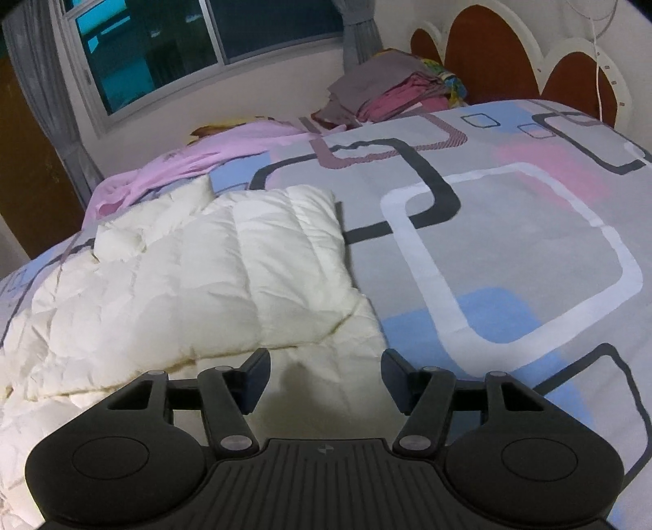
Distance from camera: which is greater, the spot at pixel [572, 408] or the spot at pixel [307, 142]?
=> spot at pixel [307, 142]
What's the range from the camera to the spot at pixel [396, 69], in cm?
=> 111.2
How far is the spot at pixel [307, 142] to the spot at pixel [396, 69], in cm?
=> 97.3
Determine whether the spot at pixel [484, 360] is located at a distance greater than 10 cm from the camera. (Y/N)
=> Y.
distance camera the spot at pixel [500, 364]
Give it in cm.
=> 18.4
How far off is the spot at pixel [500, 364] from the spot at pixel [572, 408], in cm?
=> 6.7
i need the depth for the spot at pixel [501, 93]
Give it in cm.
=> 92.0
Please report the distance between the lens and the spot at pixel [503, 76]. Give it in cm.
=> 86.3
